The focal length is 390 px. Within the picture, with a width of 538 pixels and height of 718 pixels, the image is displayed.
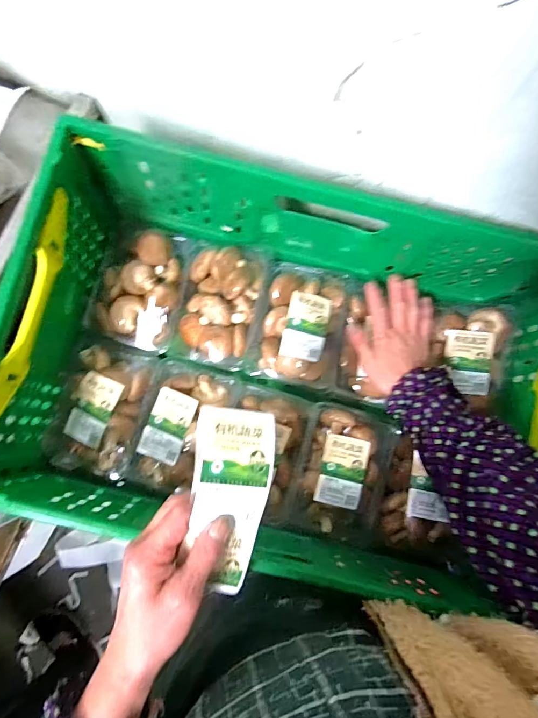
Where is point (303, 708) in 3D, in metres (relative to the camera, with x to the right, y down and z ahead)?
(0.019, 0.193, 0.203)

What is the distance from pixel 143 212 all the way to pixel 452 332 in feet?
1.504

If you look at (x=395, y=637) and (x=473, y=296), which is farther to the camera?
(x=473, y=296)

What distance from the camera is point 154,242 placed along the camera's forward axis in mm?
552

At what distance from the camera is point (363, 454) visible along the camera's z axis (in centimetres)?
50.4

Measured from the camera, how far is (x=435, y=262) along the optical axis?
21.05 inches

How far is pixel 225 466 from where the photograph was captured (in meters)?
0.293

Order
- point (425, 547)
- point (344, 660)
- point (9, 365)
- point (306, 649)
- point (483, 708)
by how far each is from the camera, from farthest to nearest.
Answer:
1. point (425, 547)
2. point (9, 365)
3. point (306, 649)
4. point (344, 660)
5. point (483, 708)

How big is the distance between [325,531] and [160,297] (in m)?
0.381

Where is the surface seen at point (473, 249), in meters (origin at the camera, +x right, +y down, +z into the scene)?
(0.247, -0.130, 0.504)

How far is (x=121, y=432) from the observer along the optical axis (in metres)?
0.505

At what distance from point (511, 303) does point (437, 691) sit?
0.498 meters

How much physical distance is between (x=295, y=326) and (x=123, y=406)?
0.252 m

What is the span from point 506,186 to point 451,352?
20.9cm

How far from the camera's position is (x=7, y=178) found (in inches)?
18.91

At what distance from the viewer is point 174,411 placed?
50.2cm

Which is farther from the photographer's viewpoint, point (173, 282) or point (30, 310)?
point (173, 282)

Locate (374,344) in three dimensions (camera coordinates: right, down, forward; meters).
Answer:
(0.135, -0.016, 0.518)

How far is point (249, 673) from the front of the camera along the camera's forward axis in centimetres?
27.2

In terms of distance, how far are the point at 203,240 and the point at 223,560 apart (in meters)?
0.429

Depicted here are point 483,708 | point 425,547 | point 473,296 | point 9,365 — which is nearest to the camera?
point 483,708

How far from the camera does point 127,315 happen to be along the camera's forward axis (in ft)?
1.744

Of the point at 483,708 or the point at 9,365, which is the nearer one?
the point at 483,708
